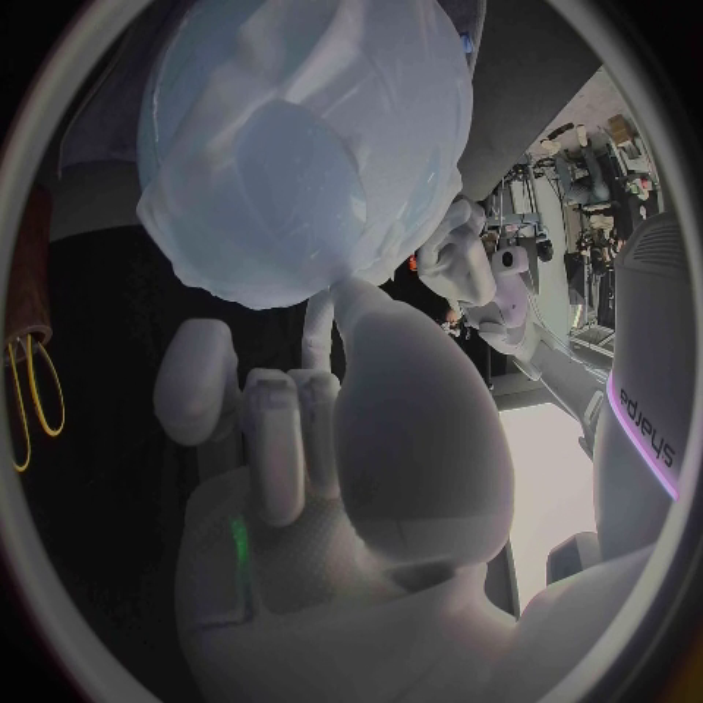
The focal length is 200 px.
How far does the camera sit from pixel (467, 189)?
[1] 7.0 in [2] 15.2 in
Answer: 2
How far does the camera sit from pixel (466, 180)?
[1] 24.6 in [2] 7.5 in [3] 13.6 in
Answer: 3
